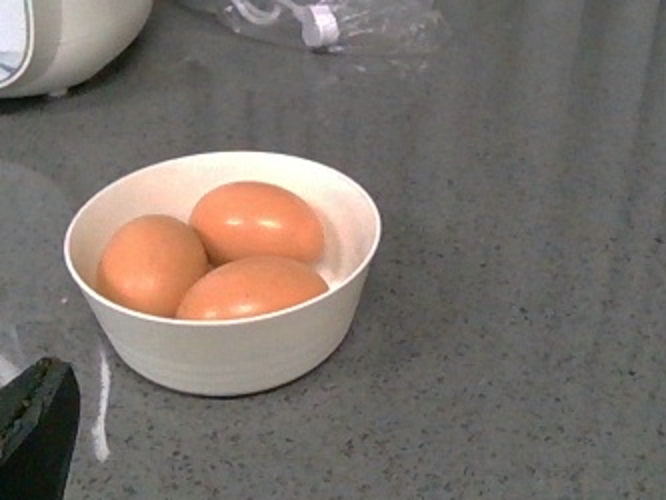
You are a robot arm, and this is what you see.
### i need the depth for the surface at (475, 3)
It's roughly 689mm from the lens.

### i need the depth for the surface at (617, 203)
It's roughly 402mm from the lens.

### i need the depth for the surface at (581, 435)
It's roughly 275mm from the lens.

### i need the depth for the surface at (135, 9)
It's roughly 533mm from the lens.

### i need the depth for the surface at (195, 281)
It's roughly 292mm from the lens.

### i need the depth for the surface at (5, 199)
It's roughly 410mm from the lens.

